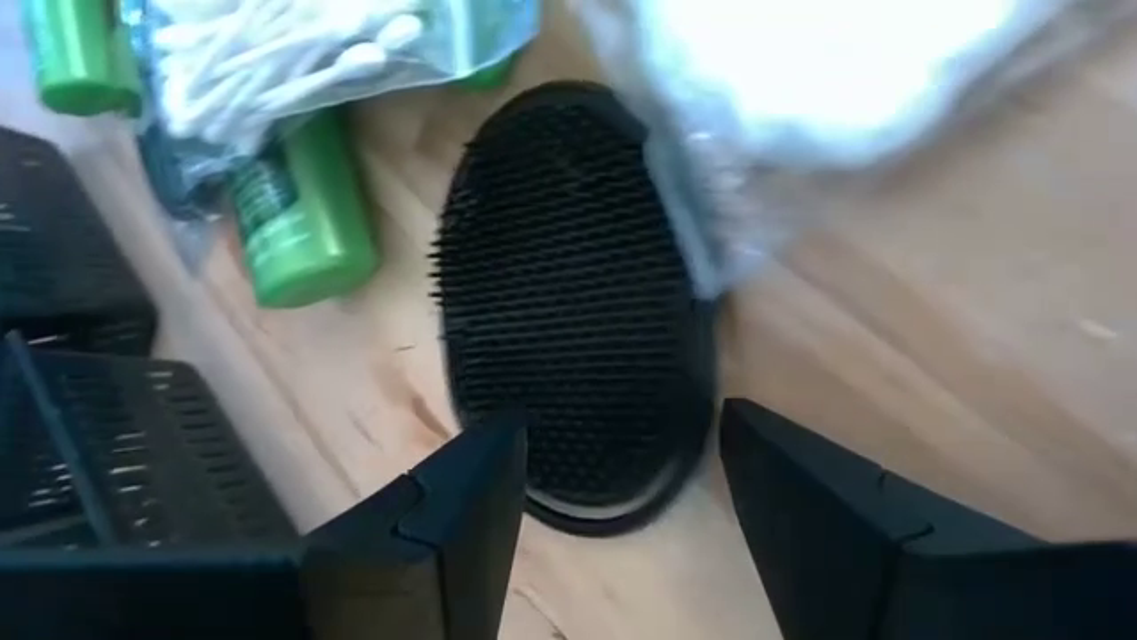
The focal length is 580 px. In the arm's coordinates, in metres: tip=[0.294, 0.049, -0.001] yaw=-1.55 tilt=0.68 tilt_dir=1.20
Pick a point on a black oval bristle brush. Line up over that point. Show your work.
Black oval bristle brush: at (569, 303)
Where the gripper would land: (648, 413)
Error right in the image ≈ -0.019 m
Error up in the image ≈ 0.021 m
Image right, in the arm's axes = (cos(yaw), sin(yaw)) = (cos(-1.55), sin(-1.55)) = (0.021, -1.000)
Image up, in the arm's axes = (-sin(yaw), cos(yaw)) = (1.000, 0.021)
Move = error right × image right + error up × image up = -0.019 × (0.021, -1.000) + 0.021 × (1.000, 0.021) = (0.021, 0.019) m
New position = tip + move = (0.294, 0.049) + (0.021, 0.019) = (0.315, 0.068) m
Length of the move = √(0.021² + 0.019²) = 0.028 m
Lined up before moving (within 0.02 m)? 0.028 ≥ 0.02, so no
